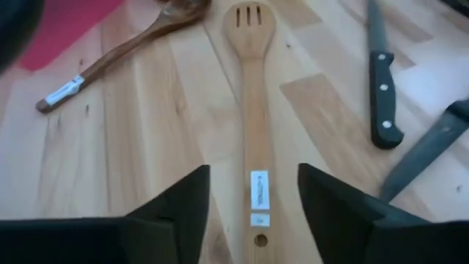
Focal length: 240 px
1. Pushing the handle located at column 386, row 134 from its left side in the image, would it travel toward the edge or the middle of the photo?
The edge
2. To keep clear of the handle, which way should the gripper head, left or right, from the camera's view?
Left
